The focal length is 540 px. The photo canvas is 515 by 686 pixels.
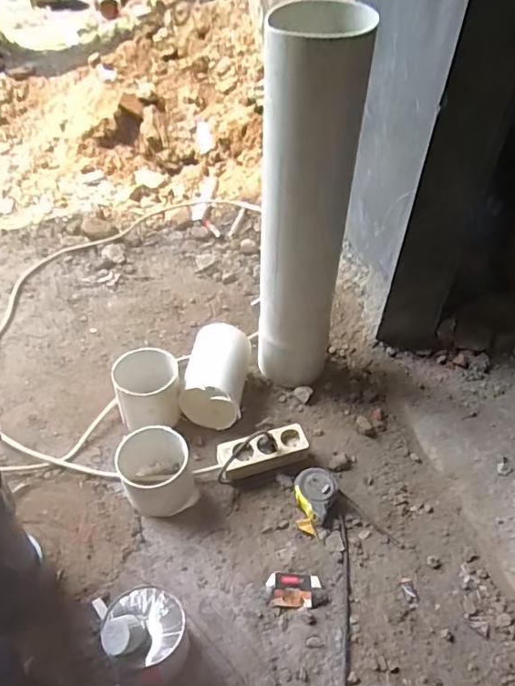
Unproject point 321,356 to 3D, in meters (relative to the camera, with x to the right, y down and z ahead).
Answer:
(0.131, 0.033, 1.069)

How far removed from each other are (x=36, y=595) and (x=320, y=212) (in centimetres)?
69.4

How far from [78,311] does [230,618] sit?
826mm

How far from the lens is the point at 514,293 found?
124.5 cm

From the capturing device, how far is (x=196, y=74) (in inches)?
72.37

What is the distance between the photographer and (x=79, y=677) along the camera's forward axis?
26.50 inches

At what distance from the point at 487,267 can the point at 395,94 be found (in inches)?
19.22

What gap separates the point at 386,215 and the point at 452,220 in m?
0.127

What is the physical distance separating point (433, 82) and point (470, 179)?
0.604 feet

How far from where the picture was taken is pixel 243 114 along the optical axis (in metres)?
1.761

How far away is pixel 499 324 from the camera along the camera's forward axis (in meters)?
1.191

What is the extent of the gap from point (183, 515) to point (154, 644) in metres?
0.260

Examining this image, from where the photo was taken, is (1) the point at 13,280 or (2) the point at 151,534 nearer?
(2) the point at 151,534

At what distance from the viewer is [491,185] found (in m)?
1.027

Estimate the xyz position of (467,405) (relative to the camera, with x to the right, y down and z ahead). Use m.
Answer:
(0.421, 0.129, 1.036)

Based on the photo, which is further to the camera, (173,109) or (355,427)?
(173,109)

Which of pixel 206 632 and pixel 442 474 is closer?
pixel 206 632

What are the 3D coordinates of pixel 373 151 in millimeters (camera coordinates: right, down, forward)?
(232, -370, 1084)

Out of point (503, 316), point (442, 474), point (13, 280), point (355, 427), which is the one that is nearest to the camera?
point (442, 474)

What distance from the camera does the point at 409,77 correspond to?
95.4 centimetres

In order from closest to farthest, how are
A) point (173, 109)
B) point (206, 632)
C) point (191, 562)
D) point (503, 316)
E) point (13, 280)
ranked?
point (206, 632)
point (191, 562)
point (503, 316)
point (13, 280)
point (173, 109)

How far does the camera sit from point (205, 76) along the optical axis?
5.997ft

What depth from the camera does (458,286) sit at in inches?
48.17
